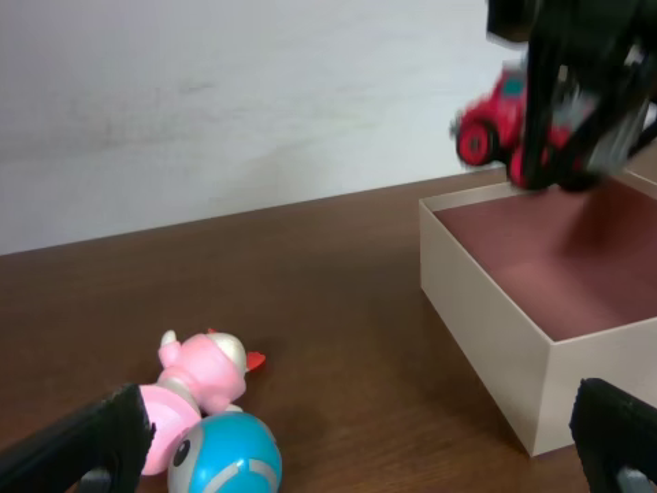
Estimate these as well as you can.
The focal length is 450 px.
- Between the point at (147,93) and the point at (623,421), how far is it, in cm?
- roughly 58.5 centimetres
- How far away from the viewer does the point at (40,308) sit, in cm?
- roughly 48.4 centimetres
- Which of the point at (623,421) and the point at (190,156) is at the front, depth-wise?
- the point at (623,421)
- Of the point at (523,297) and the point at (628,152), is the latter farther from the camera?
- no
